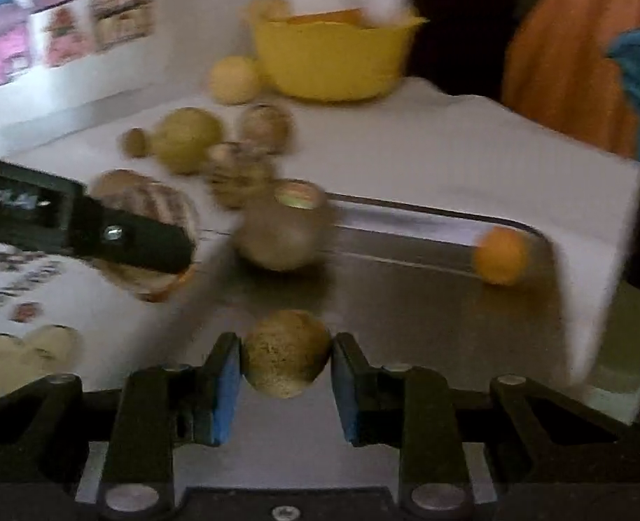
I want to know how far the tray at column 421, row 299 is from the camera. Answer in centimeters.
29.2 cm
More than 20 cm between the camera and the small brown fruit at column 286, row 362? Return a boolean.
False
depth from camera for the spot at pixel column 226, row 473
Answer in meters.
0.197 m
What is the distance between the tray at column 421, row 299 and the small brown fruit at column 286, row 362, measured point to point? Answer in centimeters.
17.1 cm
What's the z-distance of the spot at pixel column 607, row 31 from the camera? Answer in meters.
0.636 m
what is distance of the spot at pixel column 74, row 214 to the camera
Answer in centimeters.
13.2 cm
